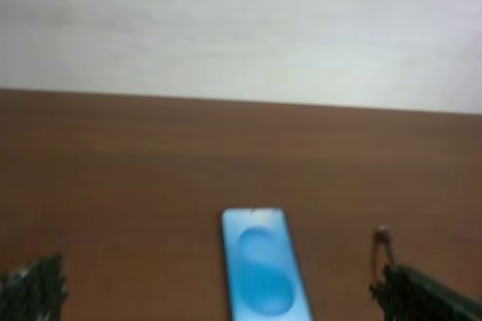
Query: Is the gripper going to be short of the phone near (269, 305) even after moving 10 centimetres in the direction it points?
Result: Yes
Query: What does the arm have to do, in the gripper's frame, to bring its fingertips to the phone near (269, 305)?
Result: Right by 39 millimetres, down by 203 millimetres and forward by 167 millimetres
